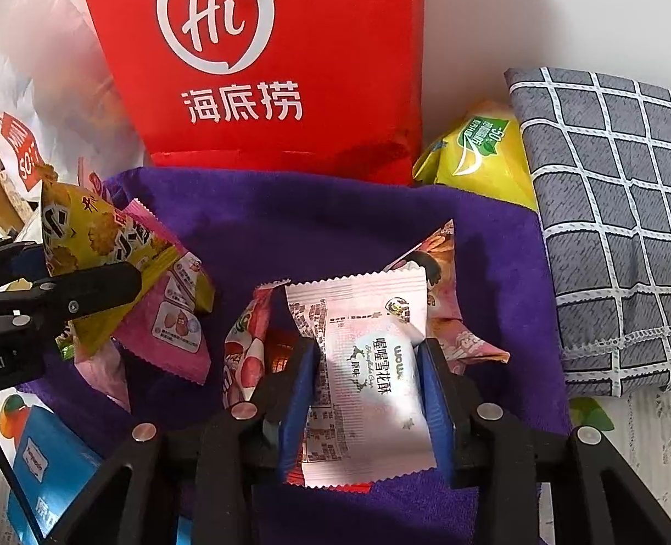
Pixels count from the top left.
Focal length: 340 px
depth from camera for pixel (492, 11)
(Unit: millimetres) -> 180 millimetres.
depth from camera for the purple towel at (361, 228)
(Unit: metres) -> 0.219 metres.
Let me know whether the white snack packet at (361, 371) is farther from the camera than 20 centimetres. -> No.
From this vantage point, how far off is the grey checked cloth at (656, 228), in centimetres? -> 14.5 centimetres.
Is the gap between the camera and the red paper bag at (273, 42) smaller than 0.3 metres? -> Yes.
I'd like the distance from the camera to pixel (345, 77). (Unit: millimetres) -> 164 millimetres.
